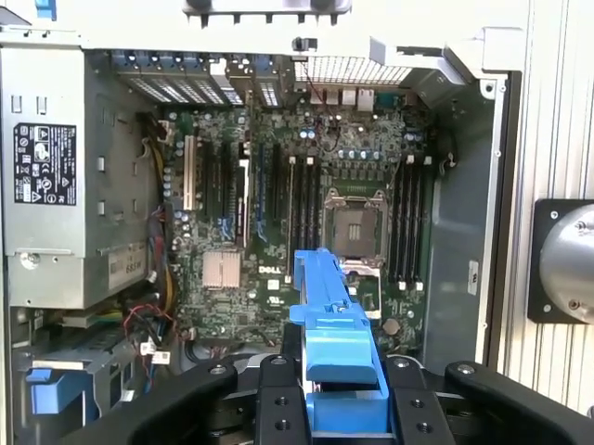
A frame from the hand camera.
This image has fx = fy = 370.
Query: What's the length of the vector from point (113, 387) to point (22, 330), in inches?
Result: 3.8
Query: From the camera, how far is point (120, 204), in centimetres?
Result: 36.0
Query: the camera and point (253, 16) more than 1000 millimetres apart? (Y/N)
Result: N
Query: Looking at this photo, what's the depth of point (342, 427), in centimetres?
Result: 9.8
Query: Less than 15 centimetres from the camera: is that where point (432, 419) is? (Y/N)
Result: Y
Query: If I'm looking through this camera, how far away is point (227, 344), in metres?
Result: 0.464
